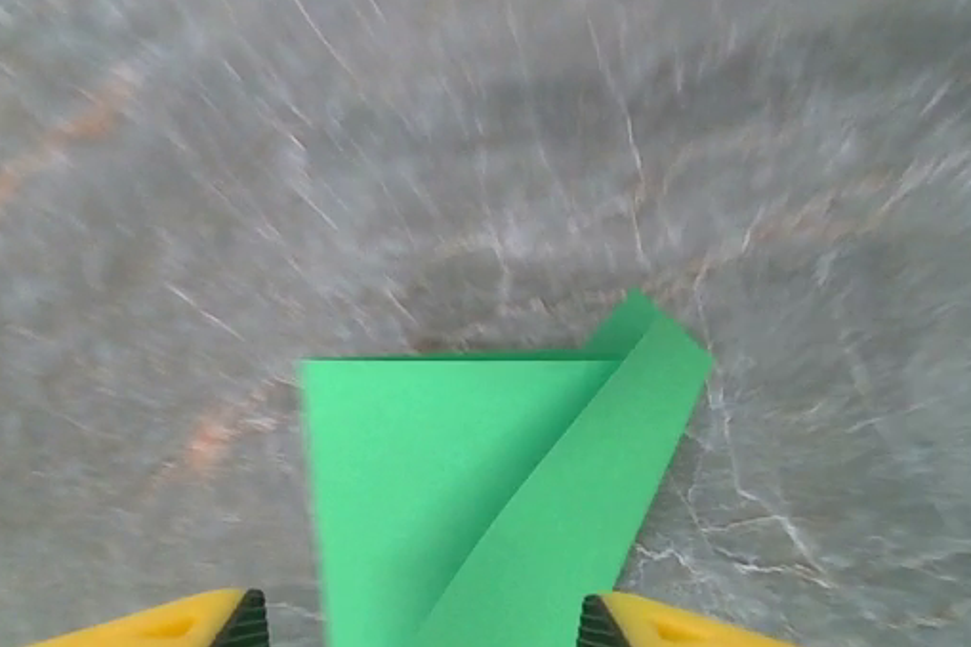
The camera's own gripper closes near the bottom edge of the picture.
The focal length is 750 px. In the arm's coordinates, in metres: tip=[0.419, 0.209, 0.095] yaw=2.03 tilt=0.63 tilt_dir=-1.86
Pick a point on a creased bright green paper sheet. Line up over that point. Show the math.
Creased bright green paper sheet: pixel (483, 483)
Going straight down, the gripper lands at: (534, 539)
Gap right in the picture ~ -0.013 m
Gap up in the picture ~ 0.007 m
Picture right, in the arm's axes = (cos(yaw), sin(yaw)) = (cos(2.03), sin(2.03)) = (-0.443, 0.896)
Picture up, in the arm's axes = (-sin(yaw), cos(yaw)) = (-0.896, -0.443)
Move = gap right * picture right + gap up * picture up = -0.013 * (-0.443, 0.896) + 0.007 * (-0.896, -0.443) = (-0.001, -0.015) m
Target = tip + move = (0.419, 0.209) + (-0.001, -0.015) = (0.418, 0.194) m
Distance to move = sqrt((-0.001)**2 + (-0.015)**2) = 0.015 m
Lined up already (within 0.02 m)? 0.015 < 0.02, so yes
